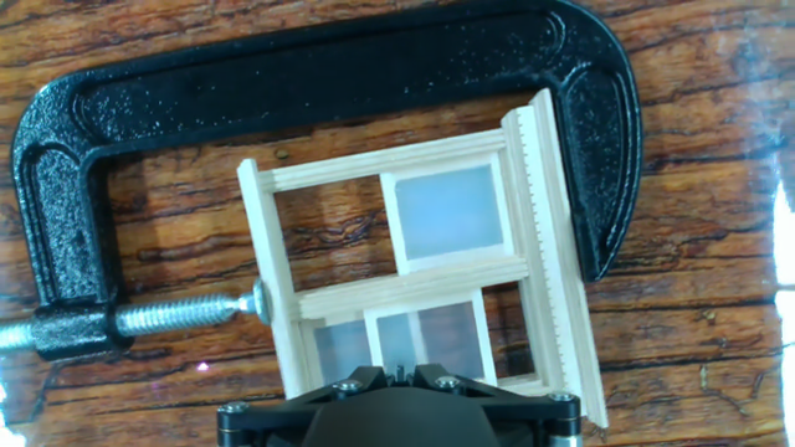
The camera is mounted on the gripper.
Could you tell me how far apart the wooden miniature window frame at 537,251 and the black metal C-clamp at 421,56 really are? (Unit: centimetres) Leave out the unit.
10.8
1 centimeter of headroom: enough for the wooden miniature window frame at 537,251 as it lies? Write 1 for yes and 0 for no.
0
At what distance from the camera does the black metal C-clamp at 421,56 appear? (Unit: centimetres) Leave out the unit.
26.5
